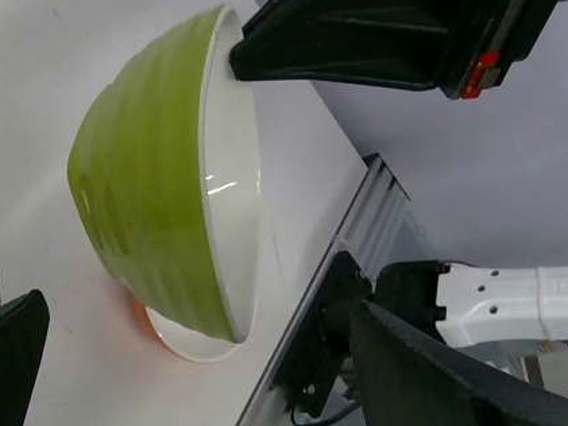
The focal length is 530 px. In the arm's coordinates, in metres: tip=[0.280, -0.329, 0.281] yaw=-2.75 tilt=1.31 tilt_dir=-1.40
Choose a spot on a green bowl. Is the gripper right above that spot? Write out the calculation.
Green bowl: at (153, 178)
Spot straight below the gripper: (197, 310)
Error right in the image ≈ -0.024 m
Error up in the image ≈ 0.029 m
Image right, in the arm's axes = (cos(yaw), sin(yaw)) = (cos(-2.75), sin(-2.75)) = (-0.924, -0.382)
Image up, in the arm's axes = (-sin(yaw), cos(yaw)) = (0.382, -0.924)
Move = error right × image right + error up × image up = -0.024 × (-0.924, -0.382) + 0.029 × (0.382, -0.924) = (0.033, -0.018) m
New position = tip + move = (0.280, -0.329) + (0.033, -0.018) = (0.313, -0.347) m
Distance to move = √(0.033² + (-0.018)²) = 0.038 m
Lined up (within 0.02 m)? 0.038 ≥ 0.02, so no
